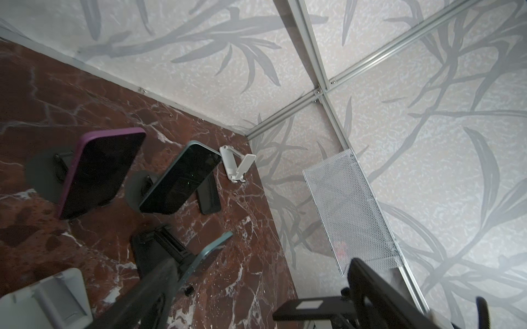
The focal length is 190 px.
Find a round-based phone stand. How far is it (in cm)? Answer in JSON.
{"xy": [141, 179], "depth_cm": 35.9}
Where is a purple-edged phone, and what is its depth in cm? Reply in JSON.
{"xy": [107, 150], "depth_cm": 21.1}
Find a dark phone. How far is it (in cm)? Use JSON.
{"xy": [209, 202], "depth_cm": 47.8}
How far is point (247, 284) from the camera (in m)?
0.490
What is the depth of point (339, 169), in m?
0.618
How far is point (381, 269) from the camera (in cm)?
57.9
